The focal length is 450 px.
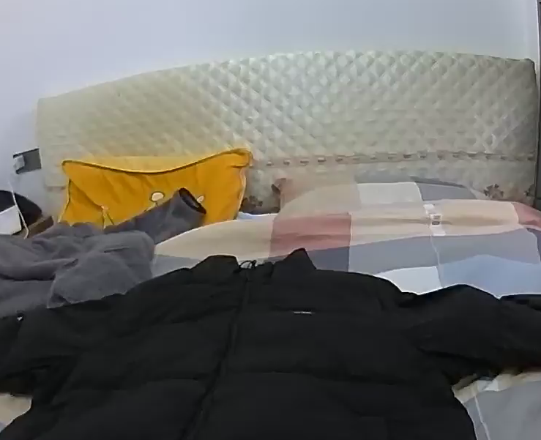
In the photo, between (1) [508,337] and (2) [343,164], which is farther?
(2) [343,164]

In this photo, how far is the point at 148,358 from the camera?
1.894 feet

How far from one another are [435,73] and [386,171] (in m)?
0.368

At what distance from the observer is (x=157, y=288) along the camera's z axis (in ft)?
2.449

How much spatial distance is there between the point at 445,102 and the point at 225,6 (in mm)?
788

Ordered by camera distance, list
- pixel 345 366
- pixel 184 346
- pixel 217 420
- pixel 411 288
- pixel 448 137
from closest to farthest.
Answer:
pixel 217 420 < pixel 345 366 < pixel 184 346 < pixel 411 288 < pixel 448 137

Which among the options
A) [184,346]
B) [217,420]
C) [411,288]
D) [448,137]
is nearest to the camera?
[217,420]

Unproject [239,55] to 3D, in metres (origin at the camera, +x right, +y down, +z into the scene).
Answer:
(-0.110, -0.567, 1.467)

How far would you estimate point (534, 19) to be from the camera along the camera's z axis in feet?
4.187

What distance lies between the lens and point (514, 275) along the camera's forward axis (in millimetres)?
776

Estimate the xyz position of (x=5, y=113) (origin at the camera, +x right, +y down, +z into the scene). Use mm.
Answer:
(-1088, -500, 1616)

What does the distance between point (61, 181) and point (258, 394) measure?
4.467ft

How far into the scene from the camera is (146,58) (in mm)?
1504

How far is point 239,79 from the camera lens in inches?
55.70

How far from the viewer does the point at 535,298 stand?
1.913 feet

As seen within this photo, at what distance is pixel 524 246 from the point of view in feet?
2.937

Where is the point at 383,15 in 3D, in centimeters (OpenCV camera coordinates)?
(35.6, -70.8, 137.8)

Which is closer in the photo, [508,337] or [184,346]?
[508,337]

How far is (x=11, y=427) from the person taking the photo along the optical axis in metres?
0.457

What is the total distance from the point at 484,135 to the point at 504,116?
103 mm

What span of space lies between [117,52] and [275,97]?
620 mm

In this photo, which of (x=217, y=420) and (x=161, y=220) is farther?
(x=161, y=220)

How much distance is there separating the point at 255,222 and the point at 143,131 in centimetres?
63.3
